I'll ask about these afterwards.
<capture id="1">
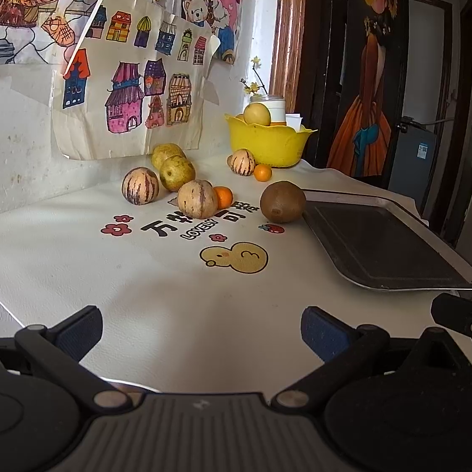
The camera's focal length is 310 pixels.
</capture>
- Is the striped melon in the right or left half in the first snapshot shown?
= left
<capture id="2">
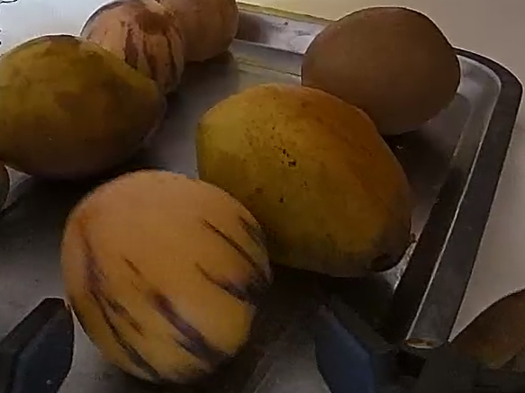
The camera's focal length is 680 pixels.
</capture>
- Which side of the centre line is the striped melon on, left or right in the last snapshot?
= left
